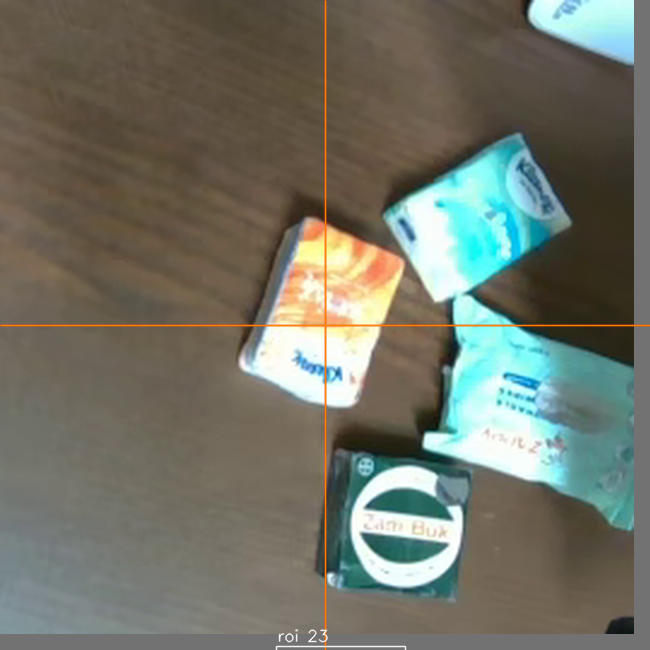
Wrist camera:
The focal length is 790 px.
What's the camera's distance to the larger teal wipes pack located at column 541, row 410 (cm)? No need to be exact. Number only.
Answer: 37
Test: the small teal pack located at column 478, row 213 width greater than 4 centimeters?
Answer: yes
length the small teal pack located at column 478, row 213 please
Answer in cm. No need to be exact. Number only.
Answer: 8
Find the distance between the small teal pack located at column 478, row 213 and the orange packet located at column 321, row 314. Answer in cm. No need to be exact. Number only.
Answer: 9
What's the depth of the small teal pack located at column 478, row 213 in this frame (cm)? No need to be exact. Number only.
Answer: 37
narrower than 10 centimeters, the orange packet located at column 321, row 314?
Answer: yes
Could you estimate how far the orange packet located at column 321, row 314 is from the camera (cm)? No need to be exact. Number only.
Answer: 35
